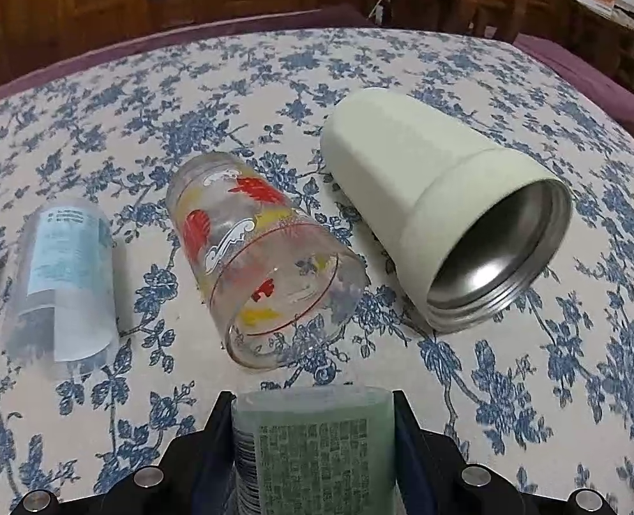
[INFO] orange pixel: Not in view
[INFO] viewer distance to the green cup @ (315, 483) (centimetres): 8.5
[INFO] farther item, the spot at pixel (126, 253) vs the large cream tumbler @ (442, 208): spot at pixel (126, 253)
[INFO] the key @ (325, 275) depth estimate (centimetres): Can't see any key
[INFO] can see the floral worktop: True
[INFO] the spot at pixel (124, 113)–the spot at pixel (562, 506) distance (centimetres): 43.4
